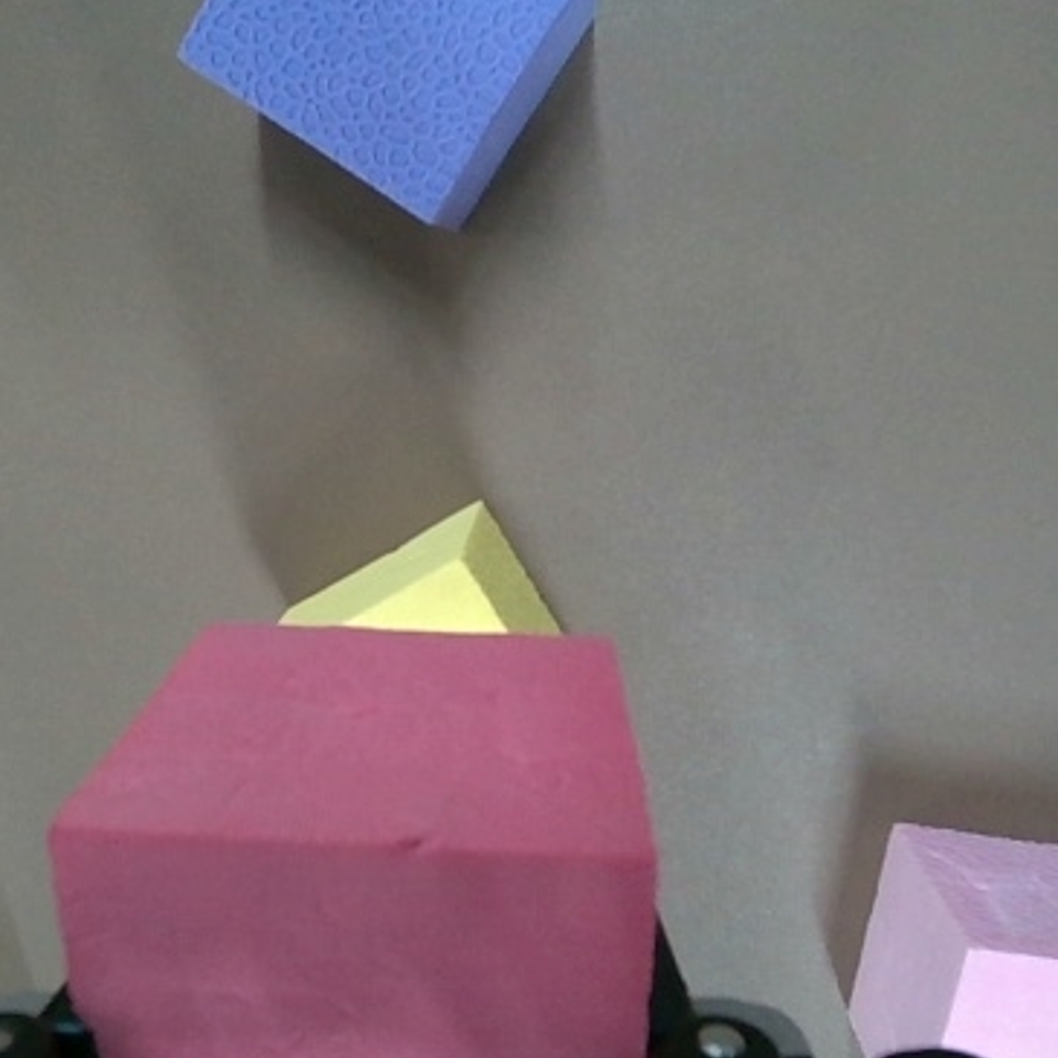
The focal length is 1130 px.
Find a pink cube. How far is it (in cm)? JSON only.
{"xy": [355, 871], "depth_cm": 11.3}
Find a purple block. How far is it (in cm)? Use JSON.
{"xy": [1024, 957], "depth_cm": 25.2}
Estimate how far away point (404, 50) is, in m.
0.216
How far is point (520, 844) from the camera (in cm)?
11.2
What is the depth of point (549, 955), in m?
0.113
